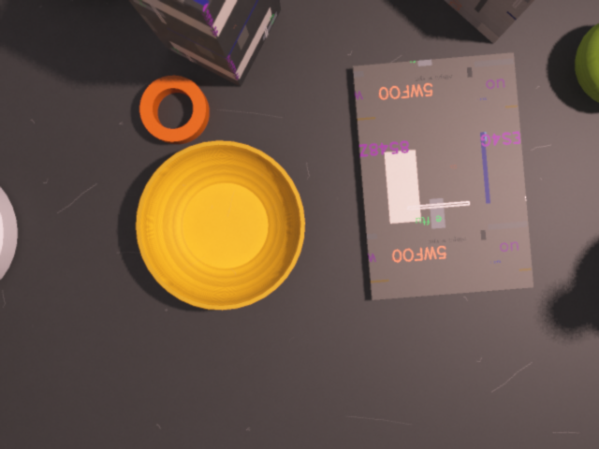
Along the viewing direction, how far away is the bowl at pixel [220, 224]? In cm, please. The bowl at pixel [220, 224] is at a depth of 59.6 cm.
Checking: how far is the book at pixel [443, 176] from my camera right now? In cm, please. The camera's distance to the book at pixel [443, 176] comes out to 58.7 cm.
At what distance from the camera does the surface at [149, 42] appear? In cm, please. The distance from the camera to the surface at [149, 42] is 60.3 cm.
In this picture, how far from the camera is the surface at [293, 222]? In cm, please. The distance between the lens and the surface at [293, 222] is 57.6 cm.
If I drew a straight line from the bowl at pixel [220, 224] to the surface at [13, 372], how long would it be? In cm, please. The surface at [13, 372] lies at a distance from the bowl at pixel [220, 224] of about 20.4 cm.
Check whether the distance from the camera to the surface at [13, 372] exceeds 100 cm. no
Where along the depth axis is the surface at [258, 27], counting from the camera? In cm, please. The surface at [258, 27] lies at roughly 55.3 cm from the camera.
